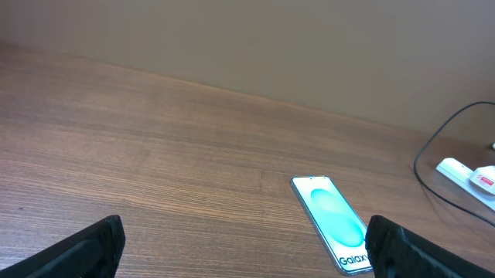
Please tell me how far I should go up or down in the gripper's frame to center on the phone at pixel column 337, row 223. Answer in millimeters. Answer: It's 163 millimeters down in the gripper's frame.
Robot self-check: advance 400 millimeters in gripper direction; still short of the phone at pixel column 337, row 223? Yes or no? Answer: No
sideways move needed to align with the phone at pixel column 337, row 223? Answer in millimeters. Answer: Close to 115 millimeters to the right.
